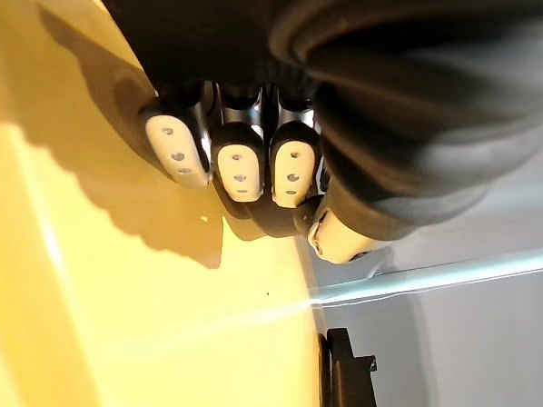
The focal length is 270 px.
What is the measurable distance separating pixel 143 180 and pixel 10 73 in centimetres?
4.7

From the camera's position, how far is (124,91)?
0.105 m

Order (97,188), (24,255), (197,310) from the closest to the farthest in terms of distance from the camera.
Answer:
1. (24,255)
2. (97,188)
3. (197,310)

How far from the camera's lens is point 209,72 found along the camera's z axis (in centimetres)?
7.9

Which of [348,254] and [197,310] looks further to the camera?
[197,310]

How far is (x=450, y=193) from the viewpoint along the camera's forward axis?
0.064 m

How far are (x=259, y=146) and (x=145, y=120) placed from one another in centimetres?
3.5

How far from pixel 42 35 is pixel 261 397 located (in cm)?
17.5

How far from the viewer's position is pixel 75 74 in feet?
0.326

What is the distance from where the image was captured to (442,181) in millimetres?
60

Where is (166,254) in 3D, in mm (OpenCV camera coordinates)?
(-42, 20, 109)

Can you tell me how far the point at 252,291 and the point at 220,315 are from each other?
0.038m

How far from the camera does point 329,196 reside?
0.272 feet

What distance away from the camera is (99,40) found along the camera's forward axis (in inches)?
4.40

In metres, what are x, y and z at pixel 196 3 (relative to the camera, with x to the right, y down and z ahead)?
(-0.017, -0.045, 0.063)

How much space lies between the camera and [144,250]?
0.321 feet

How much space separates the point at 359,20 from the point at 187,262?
4.24 inches

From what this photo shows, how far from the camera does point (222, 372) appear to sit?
0.127m

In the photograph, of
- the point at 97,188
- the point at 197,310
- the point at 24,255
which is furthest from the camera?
the point at 197,310

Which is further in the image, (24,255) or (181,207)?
(181,207)

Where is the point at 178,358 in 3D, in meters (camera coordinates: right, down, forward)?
(-0.034, 0.056, 0.098)

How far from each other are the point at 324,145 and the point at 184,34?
46 millimetres
